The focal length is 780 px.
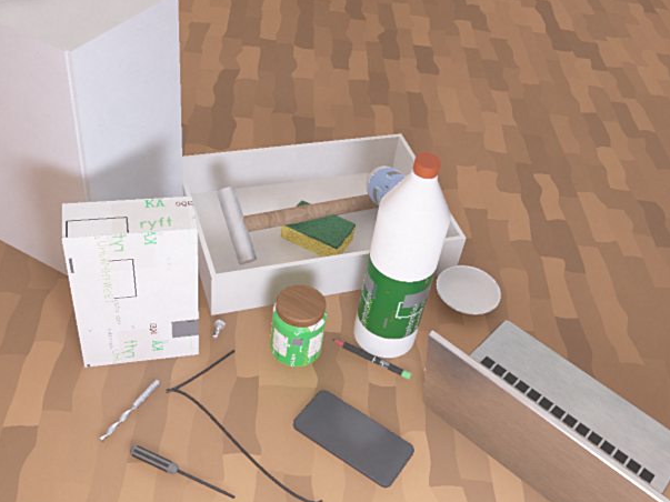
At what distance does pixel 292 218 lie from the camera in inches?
46.18

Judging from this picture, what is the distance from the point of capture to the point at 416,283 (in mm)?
974

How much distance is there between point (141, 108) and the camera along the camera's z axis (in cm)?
99.4

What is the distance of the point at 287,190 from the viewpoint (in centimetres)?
129.7

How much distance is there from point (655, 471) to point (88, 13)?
882mm

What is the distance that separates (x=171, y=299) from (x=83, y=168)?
0.19 meters

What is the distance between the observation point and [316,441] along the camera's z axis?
96.3 cm

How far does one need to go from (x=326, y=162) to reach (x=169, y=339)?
44.4 cm

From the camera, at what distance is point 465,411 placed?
0.94 meters

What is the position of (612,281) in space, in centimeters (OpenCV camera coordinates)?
(44.6, 4.9, 123.8)

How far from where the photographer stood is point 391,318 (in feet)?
3.34

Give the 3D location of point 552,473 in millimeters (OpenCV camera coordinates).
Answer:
(249, 255, 883)

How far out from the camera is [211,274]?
104.6 cm

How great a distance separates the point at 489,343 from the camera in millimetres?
1099

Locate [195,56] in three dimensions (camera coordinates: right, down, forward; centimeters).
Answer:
(-27.5, -38.4, 155.6)
